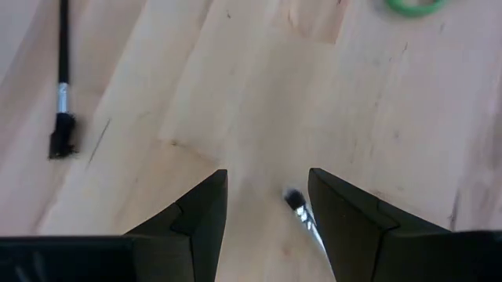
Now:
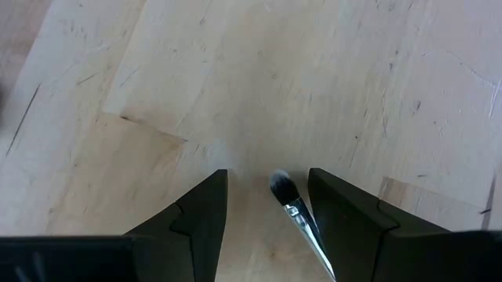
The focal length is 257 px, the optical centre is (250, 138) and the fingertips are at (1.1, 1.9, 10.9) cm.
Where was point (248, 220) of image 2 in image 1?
[265, 226]
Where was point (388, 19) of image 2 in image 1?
[374, 70]
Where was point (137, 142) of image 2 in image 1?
[182, 162]
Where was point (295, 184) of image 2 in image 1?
[302, 193]
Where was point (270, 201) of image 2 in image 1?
[284, 209]
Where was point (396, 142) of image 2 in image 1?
[381, 164]
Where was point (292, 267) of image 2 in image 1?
[301, 265]
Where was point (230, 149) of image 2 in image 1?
[253, 168]
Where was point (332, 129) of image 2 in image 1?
[332, 155]
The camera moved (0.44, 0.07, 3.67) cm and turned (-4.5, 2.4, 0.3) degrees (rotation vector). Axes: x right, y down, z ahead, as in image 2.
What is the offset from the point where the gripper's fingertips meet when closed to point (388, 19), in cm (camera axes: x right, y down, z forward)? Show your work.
Match in image 1: (374, 70)
Lens distortion: small
With the camera's turn undone = (374, 70) rotated by (4.5, -2.4, -0.3) degrees = (363, 49)
Disparity in y = 49 - 19 = 30 px
Pixels from centre = 49 - 138 = -89 px
Depth = (focal length * move down - pixels from centre * move ahead) / disparity = (257 * 0.07 - (-89) * 3.67) / 30 = (17.99 - (-326.63)) / 30 = 344.62 / 30 = 11.5 cm
Right of the camera = (x - centre x) * depth / focal length = (388 - 250) * 11.5 / 257 = 6.2 cm
Down from the camera = (y - centre y) * depth / focal length = (19 - 138) * 11.5 / 257 = -5.3 cm
From the fingertips = (right, down, depth) - fingertips = (6.2, -5.3, 11.5) - (1.1, 1.9, 10.9) = (5.1, -7.2, 0.6) cm
Between the fingers? no
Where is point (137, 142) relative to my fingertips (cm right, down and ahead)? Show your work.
Match in image 1: (182, 162)
Lens distortion: small
With the camera's turn undone = (182, 162) rotated by (4.5, -2.4, -0.3) degrees = (171, 142)
Disparity in x = 171 - 137 = 34 px
Pixels from centre = 171 - 250 = -79 px
Depth = (focal length * move right - pixels from centre * move ahead) / disparity = (257 * 0.44 - (-79) * 3.67) / 34 = (113.08 - (-289.93)) / 34 = 403.01 / 34 = 11.9 cm
Right of the camera = (x - centre x) * depth / focal length = (137 - 250) * 11.9 / 257 = -5.2 cm
Down from the camera = (y - centre y) * depth / focal length = (142 - 138) * 11.9 / 257 = 0.2 cm
From the fingertips = (right, down, depth) - fingertips = (-5.2, 0.2, 11.9) - (1.1, 1.9, 10.9) = (-6.3, -1.7, 1.0) cm
Between the fingers? no
